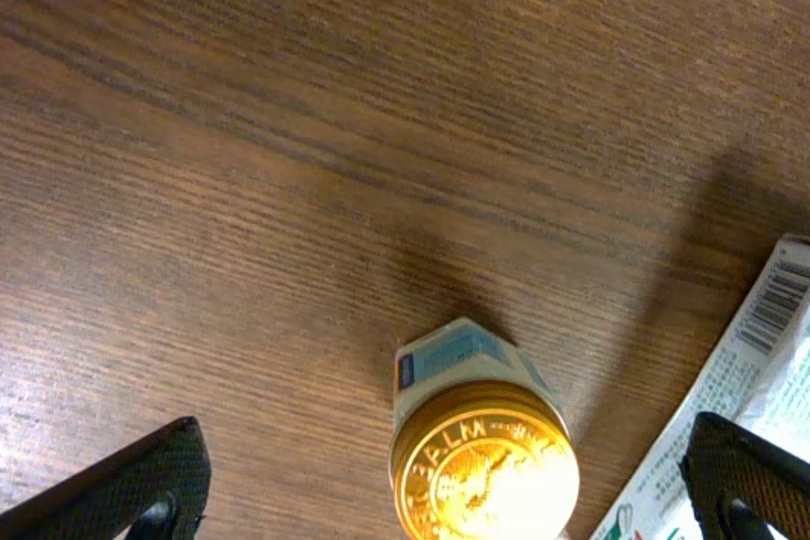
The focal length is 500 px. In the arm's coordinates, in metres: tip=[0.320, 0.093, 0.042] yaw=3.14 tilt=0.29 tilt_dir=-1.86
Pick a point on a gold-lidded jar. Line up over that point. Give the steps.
Gold-lidded jar: at (485, 464)
Going straight down, the gripper lands at: (446, 436)
Error right in the image ≈ 0.008 m
Error up in the image ≈ -0.006 m
Image right, in the arm's axes = (cos(yaw), sin(yaw)) = (cos(3.14), sin(3.14)) = (-1.000, 0.002)
Image up, in the arm's axes = (-sin(yaw), cos(yaw)) = (-0.002, -1.000)
Move = error right × image right + error up × image up = 0.008 × (-1.000, 0.002) + (-0.006) × (-0.002, -1.000) = (-0.008, 0.006) m
Target = tip + move = (0.320, 0.093) + (-0.008, 0.006) = (0.312, 0.099) m
Distance to move = √((-0.008)² + 0.006²) = 0.010 m
Lined up before moving (within 0.02 m)? 0.010 < 0.02, so yes
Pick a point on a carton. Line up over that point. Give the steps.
Carton: at (793, 403)
Going straight down, the gripper lands at: (446, 436)
Error right in the image ≈ 0.092 m
Error up in the image ≈ -0.007 m (measured in the arm's xy plane; from this camera angle, the point appears above the landing spot)
Image right, in the arm's axes = (cos(yaw), sin(yaw)) = (cos(3.14), sin(3.14)) = (-1.000, 0.002)
Image up, in the arm's axes = (-sin(yaw), cos(yaw)) = (-0.002, -1.000)
Move = error right × image right + error up × image up = 0.092 × (-1.000, 0.002) + (-0.007) × (-0.002, -1.000) = (-0.092, 0.007) m
Target = tip + move = (0.320, 0.093) + (-0.092, 0.007) = (0.228, 0.100) m
Distance to move = √((-0.092)² + 0.007²) = 0.092 m
Lined up before moving (within 0.02 m)? 0.092 ≥ 0.02, so no
